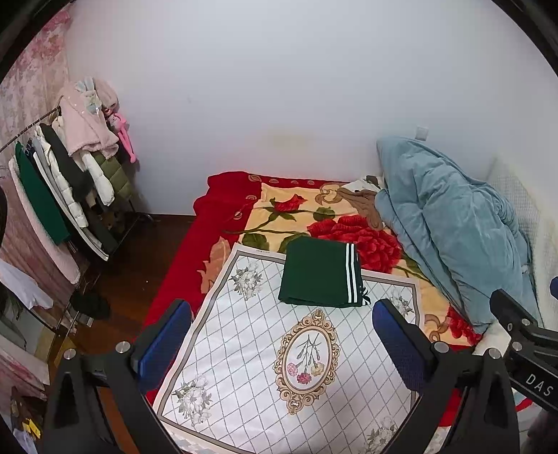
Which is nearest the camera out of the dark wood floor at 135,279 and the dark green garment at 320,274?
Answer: the dark green garment
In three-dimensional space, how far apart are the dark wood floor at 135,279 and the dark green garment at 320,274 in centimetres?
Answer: 150.5 centimetres
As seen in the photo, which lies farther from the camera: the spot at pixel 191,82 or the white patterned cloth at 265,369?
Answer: the spot at pixel 191,82
